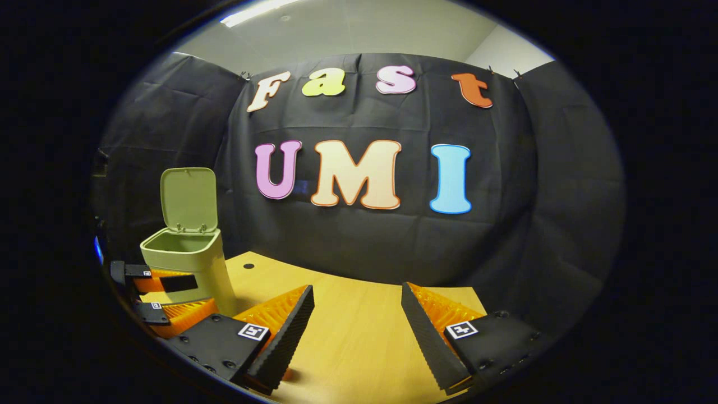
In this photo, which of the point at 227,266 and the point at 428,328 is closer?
the point at 428,328

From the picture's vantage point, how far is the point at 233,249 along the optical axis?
3.069 ft

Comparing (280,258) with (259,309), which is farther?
(280,258)

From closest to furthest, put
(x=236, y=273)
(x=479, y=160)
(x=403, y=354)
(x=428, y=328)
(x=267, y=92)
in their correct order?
1. (x=428, y=328)
2. (x=403, y=354)
3. (x=479, y=160)
4. (x=236, y=273)
5. (x=267, y=92)

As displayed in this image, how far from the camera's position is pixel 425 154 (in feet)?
1.984

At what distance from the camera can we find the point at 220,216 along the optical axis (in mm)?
937

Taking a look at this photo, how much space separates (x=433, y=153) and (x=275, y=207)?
28.18 inches

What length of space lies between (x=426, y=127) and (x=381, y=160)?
0.248 metres

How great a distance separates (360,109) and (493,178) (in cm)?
62.6

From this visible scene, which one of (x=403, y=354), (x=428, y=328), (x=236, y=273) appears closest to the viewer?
(x=428, y=328)

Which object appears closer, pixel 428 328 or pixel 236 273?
pixel 428 328

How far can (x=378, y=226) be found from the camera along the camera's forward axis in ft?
2.205

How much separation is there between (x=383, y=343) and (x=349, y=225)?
0.482 meters

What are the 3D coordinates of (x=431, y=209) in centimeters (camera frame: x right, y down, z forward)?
(27.4, -4.5, 61.4)

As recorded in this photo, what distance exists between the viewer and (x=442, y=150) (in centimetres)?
58.3

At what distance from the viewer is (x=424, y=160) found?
0.607 m

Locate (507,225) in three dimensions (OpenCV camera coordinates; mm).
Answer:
(605, 23, 540)

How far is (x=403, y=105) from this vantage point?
0.614 metres

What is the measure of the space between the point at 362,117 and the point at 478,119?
1.670 ft

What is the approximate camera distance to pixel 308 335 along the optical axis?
0.377 metres

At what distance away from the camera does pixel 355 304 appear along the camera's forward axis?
53.9 centimetres

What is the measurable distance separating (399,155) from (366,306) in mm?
607

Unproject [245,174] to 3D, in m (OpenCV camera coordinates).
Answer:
(-0.576, -0.277, 0.833)
